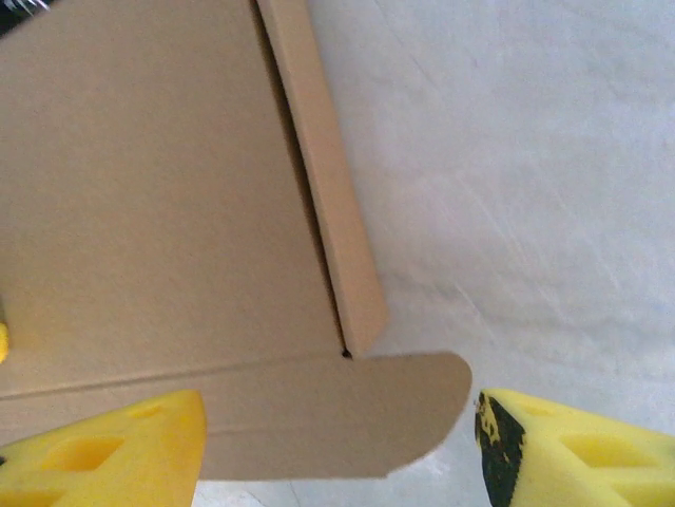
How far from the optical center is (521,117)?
0.459 feet

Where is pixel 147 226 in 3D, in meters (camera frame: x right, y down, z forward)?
(-0.068, -0.010, 0.152)

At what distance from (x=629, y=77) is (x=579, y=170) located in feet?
0.10

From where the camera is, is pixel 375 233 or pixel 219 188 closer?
pixel 219 188

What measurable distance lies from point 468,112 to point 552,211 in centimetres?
4.5

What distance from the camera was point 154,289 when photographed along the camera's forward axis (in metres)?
0.16

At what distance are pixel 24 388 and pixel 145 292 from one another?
98 millimetres

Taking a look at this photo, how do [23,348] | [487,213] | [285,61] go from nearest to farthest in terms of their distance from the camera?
[285,61]
[487,213]
[23,348]

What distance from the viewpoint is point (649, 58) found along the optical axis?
0.412ft

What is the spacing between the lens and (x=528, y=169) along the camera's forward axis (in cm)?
14.1

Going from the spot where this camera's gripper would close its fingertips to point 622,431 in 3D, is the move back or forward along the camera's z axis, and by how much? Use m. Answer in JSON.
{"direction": "back", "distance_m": 0.023}

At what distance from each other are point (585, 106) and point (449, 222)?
57mm

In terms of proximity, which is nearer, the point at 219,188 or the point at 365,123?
the point at 219,188

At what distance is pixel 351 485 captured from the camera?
0.18 m

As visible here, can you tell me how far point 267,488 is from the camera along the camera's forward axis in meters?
0.20

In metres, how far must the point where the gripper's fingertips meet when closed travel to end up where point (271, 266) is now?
0.06

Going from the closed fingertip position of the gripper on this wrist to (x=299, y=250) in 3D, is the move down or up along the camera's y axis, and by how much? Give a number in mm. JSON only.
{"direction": "up", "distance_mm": 36}

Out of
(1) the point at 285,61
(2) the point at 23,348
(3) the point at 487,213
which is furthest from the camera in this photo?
(2) the point at 23,348

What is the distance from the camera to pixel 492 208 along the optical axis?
14.7cm

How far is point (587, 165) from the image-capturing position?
0.14 m

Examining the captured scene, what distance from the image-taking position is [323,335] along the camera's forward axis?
13.6 centimetres

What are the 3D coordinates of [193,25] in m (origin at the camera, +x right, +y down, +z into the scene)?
(-0.044, -0.073, 0.130)

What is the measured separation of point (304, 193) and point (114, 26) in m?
0.09

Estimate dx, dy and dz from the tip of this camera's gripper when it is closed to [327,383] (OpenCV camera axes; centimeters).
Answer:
(-0.3, 0.8, 4.5)

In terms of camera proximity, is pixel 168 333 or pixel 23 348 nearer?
pixel 168 333

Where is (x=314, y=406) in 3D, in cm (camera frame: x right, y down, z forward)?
(-0.6, 5.2, 14.1)

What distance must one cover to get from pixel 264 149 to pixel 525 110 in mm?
89
